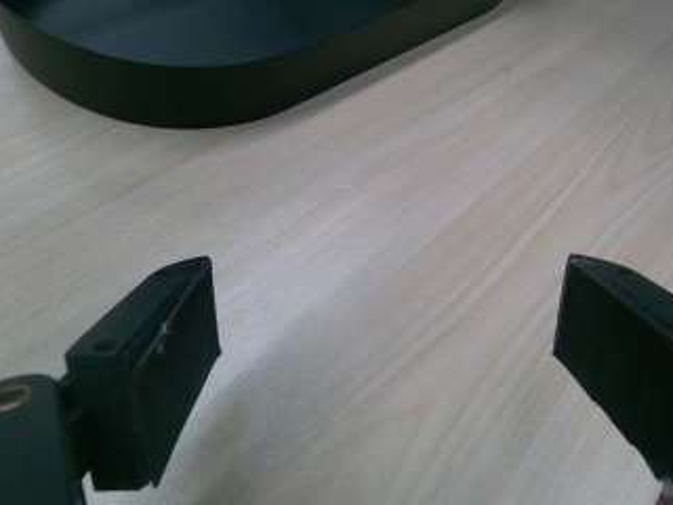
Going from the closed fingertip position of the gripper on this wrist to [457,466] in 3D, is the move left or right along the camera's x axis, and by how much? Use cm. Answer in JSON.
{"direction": "right", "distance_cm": 2.4}

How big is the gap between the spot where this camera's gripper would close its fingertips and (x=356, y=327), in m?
0.039

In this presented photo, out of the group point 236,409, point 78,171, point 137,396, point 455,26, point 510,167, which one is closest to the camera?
point 137,396

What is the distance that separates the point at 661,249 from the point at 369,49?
0.500 feet

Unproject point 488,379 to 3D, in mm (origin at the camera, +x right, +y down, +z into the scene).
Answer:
(49, 41, 147)

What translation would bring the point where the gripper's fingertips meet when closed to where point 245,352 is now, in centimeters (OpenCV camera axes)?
(-3.9, 2.3, 2.5)

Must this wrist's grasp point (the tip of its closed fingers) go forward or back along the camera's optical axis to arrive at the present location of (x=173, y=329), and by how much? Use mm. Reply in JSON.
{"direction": "back", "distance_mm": 34}

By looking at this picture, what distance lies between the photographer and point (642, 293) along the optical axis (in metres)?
0.075

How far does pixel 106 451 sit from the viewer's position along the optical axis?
69mm

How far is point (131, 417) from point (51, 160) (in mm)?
127

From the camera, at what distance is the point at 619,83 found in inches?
9.74

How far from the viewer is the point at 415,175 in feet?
0.612

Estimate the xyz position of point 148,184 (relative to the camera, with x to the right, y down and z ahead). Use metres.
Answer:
(-0.066, -0.024, 0.162)

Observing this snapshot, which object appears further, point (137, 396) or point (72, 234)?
point (72, 234)

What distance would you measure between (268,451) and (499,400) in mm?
73

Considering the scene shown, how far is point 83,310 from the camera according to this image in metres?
0.136

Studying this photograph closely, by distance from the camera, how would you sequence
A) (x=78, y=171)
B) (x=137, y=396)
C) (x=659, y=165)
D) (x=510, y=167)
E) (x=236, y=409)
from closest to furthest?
(x=137, y=396) < (x=236, y=409) < (x=78, y=171) < (x=510, y=167) < (x=659, y=165)

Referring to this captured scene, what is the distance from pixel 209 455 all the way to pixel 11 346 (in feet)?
0.208

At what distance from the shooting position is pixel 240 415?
0.129 meters

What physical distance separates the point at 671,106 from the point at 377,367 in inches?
9.13

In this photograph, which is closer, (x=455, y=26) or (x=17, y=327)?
(x=17, y=327)

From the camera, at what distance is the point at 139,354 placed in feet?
0.228

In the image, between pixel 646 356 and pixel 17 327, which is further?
pixel 17 327

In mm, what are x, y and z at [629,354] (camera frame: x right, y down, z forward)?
(47, 16, 73)

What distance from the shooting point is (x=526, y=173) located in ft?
0.652

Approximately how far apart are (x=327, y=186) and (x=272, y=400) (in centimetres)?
8.2

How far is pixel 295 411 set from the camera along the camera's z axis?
13.2cm
